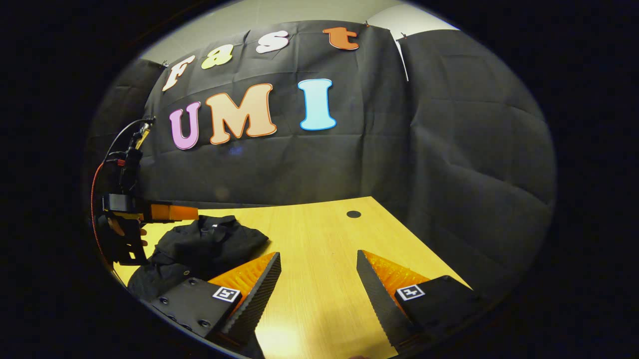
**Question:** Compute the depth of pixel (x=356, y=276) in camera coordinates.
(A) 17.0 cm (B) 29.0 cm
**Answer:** B

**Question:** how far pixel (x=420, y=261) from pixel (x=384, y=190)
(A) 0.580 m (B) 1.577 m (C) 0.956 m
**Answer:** A

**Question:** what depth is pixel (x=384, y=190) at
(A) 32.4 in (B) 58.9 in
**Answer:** A

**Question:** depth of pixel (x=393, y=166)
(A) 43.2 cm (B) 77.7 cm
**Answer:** B

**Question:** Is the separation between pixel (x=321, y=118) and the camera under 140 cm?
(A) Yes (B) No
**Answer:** A

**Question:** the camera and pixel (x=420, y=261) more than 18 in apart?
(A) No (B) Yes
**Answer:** A

